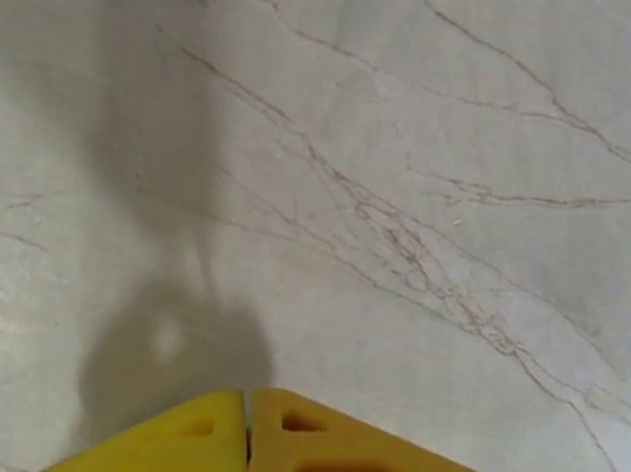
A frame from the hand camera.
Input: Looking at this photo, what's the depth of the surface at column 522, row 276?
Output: 10.6 centimetres
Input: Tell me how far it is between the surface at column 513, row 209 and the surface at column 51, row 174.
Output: 6.5 centimetres
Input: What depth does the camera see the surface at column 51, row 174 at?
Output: 8.9 centimetres
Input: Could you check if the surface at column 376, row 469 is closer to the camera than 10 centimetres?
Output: yep
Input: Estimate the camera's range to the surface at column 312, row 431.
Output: 8.1 centimetres
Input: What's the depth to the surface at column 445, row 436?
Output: 11.4 centimetres
